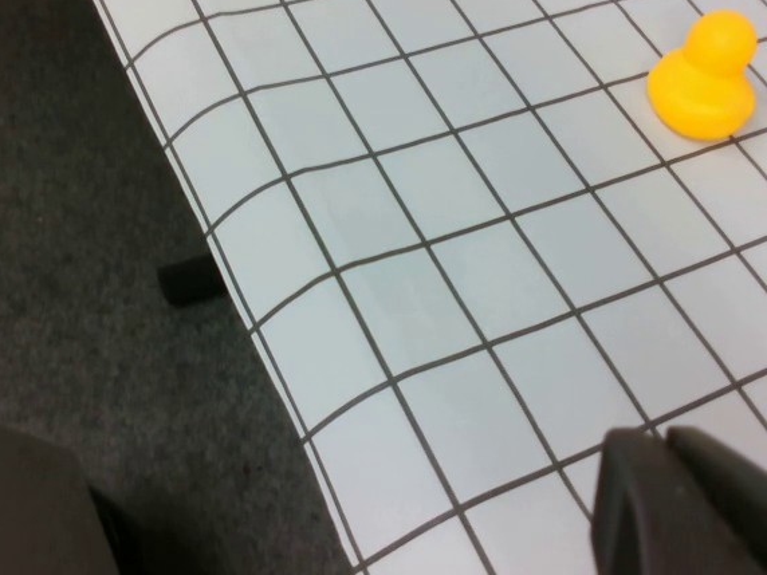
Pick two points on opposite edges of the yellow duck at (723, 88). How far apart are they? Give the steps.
True span ≈ 4.2 cm
Opposite edges: (680, 47), (751, 114)
Span in the image = √((751 − 680)² + (114 − 47)²) = 98 px
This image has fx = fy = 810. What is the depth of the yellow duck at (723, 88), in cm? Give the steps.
Distance from the camera = focal length × true span / span in the image = 810 × 4.2 / 98 = 34.7 cm
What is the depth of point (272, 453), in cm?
95.0
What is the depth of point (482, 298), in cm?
31.0
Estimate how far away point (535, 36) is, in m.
0.389
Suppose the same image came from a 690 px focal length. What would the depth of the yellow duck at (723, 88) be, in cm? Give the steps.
Distance from the camera = focal length × true span / span in the image = 690 × 4.2 / 98 = 29.6 cm
